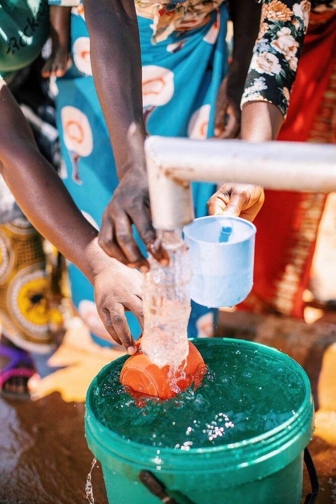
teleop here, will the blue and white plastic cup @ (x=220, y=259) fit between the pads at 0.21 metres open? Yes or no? yes
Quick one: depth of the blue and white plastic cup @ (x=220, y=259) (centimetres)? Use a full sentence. Along the camera's viewing axis, the blue and white plastic cup @ (x=220, y=259) is 103.7 centimetres out.
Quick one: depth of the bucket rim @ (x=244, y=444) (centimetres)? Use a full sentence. The bucket rim @ (x=244, y=444) lies at roughly 98.8 centimetres from the camera.
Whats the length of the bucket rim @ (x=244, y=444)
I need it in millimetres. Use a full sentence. The object referred to as the bucket rim @ (x=244, y=444) is roughly 287 millimetres long.
